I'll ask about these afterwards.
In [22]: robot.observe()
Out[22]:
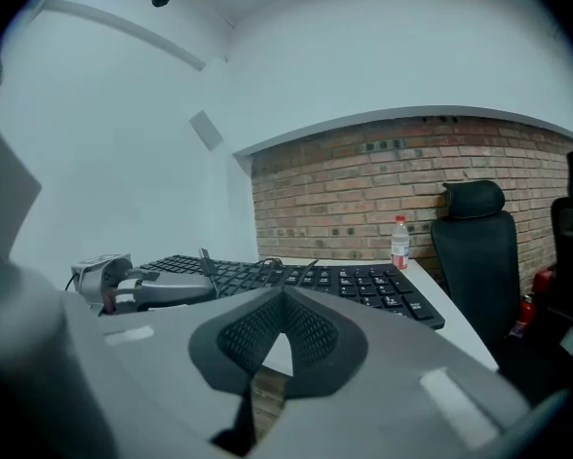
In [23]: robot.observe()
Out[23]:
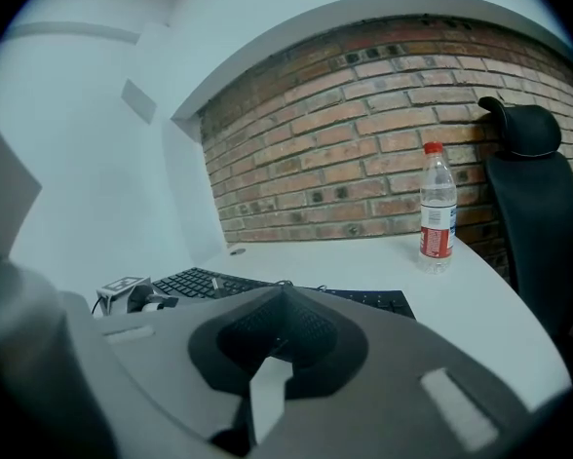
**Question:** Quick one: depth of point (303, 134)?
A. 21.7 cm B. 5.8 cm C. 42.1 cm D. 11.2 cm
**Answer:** C. 42.1 cm

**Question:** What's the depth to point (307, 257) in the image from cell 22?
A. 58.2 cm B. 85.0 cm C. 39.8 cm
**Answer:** B. 85.0 cm

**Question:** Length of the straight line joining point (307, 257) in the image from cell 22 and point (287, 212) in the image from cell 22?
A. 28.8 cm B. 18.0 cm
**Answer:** A. 28.8 cm

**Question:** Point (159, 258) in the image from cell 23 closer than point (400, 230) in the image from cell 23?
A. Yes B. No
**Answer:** B. No

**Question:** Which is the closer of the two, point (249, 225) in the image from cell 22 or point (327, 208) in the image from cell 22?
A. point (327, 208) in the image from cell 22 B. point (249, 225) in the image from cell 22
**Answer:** A. point (327, 208) in the image from cell 22

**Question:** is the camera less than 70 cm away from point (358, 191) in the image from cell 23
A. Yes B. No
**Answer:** A. Yes

